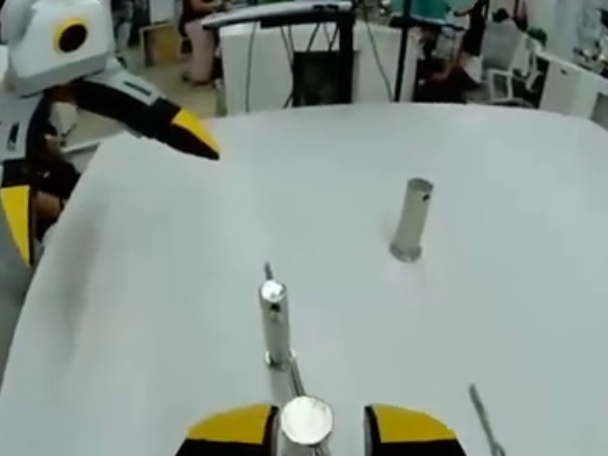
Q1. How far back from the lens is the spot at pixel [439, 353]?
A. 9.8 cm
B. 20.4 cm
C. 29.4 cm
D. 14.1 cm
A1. B.

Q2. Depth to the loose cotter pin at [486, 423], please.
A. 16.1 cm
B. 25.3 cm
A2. A.

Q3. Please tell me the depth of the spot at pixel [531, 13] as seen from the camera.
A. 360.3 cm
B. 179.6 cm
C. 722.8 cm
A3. A.

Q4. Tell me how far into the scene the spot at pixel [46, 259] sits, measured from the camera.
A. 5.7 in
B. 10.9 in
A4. B.

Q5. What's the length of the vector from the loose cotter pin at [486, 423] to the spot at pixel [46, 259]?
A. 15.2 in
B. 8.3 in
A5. A.

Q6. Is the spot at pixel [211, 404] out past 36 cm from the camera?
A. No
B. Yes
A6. A.

